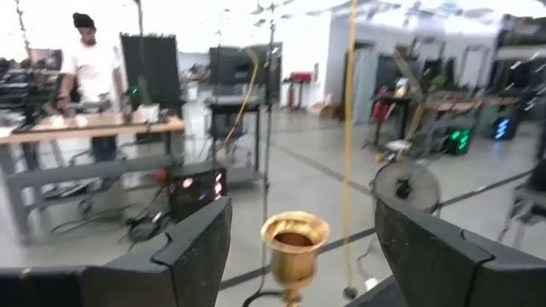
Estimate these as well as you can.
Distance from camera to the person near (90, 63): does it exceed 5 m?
no

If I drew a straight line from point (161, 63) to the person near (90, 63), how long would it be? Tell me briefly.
I get 0.65 m.

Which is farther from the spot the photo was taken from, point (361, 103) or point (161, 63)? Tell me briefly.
Point (361, 103) lies farther out.

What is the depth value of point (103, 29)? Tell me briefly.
2.58 m from the camera.

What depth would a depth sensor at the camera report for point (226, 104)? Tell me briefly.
2.71 m.

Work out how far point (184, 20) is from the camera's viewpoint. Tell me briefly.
The depth is 4.67 m.

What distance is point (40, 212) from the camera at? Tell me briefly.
I'd estimate 2.50 m.

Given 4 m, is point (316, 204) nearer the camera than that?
yes

